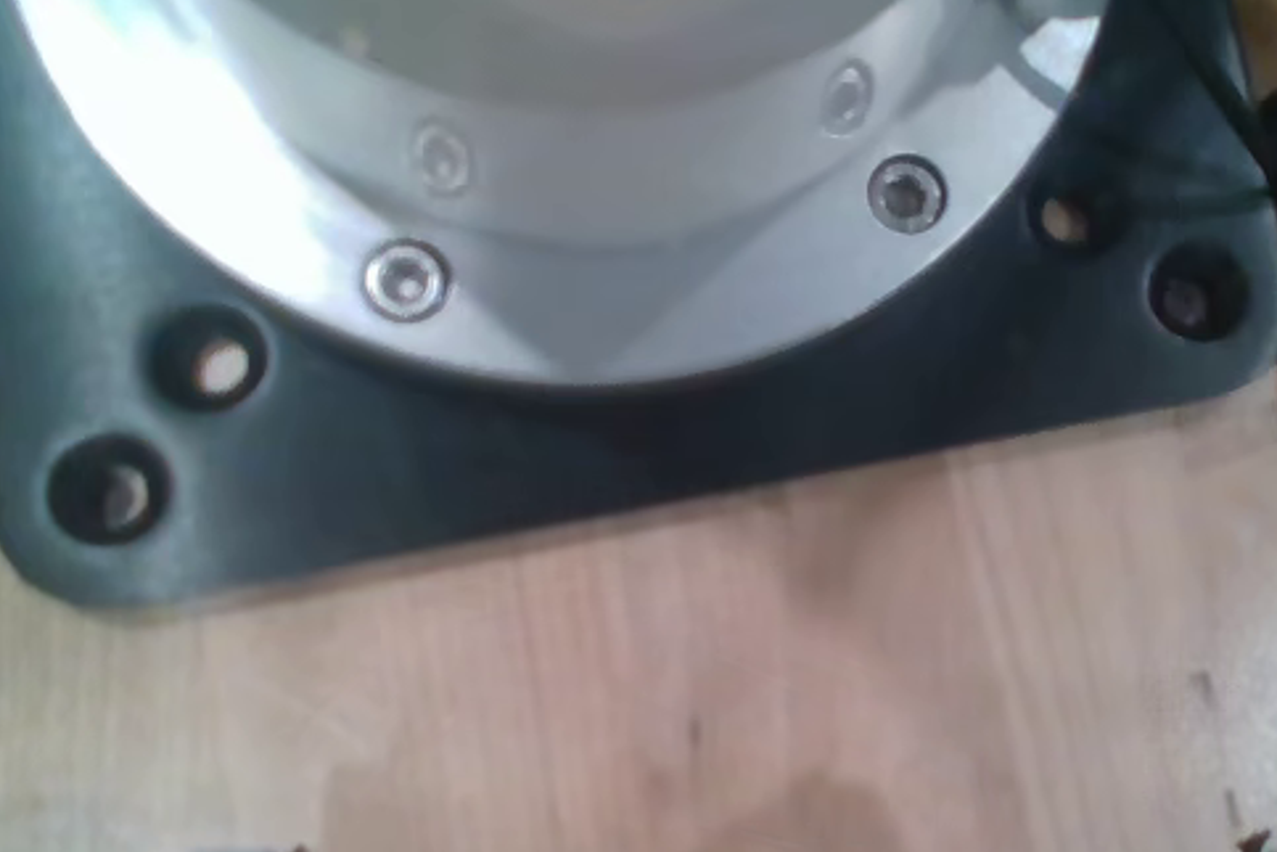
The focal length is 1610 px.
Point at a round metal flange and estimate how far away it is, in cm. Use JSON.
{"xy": [588, 287], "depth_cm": 14.4}
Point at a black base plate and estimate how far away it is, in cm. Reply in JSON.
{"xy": [355, 459], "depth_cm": 17.6}
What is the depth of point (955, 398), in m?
0.173
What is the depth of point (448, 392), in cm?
17.1
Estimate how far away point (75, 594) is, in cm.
17.1
